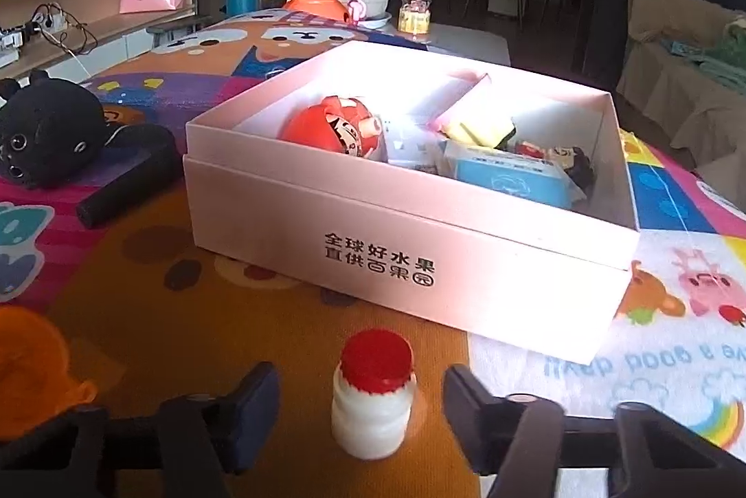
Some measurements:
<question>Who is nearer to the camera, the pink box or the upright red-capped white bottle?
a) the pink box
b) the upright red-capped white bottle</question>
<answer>b) the upright red-capped white bottle</answer>
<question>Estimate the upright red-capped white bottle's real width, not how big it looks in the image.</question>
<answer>0.9 in.</answer>
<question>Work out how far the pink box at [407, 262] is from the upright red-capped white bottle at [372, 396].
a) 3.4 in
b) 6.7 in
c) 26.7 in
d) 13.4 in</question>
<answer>a) 3.4 in</answer>
